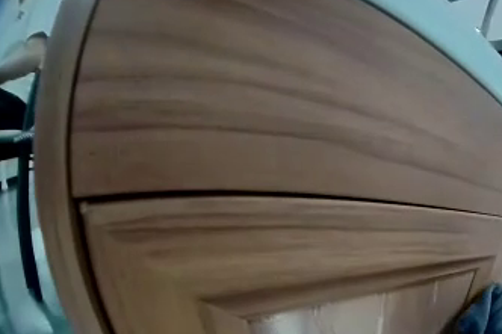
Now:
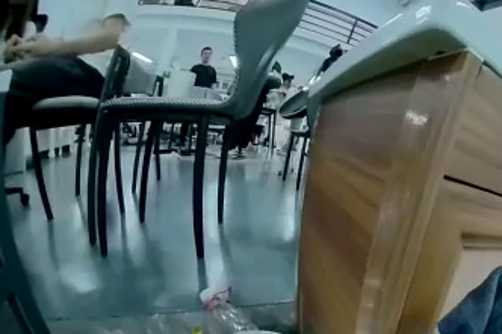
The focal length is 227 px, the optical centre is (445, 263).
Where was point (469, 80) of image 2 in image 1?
moved
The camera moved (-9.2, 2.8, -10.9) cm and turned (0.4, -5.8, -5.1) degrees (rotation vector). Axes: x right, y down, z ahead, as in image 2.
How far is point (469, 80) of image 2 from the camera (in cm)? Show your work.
Same point in image 1: it moved, so can't triangulate
Estimated depth ≈ 10.5 cm
